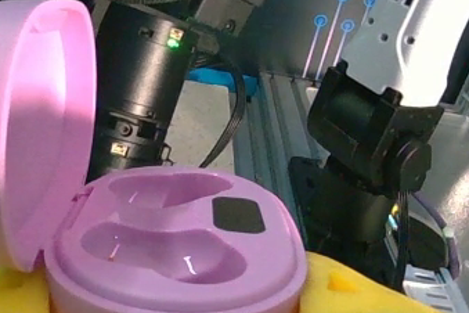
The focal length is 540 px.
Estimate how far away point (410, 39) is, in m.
0.36
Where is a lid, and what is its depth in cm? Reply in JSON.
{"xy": [15, 64], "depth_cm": 6.7}
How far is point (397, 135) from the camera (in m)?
0.38
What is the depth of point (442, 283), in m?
0.44
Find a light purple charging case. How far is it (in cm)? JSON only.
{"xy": [175, 306], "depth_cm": 6.5}
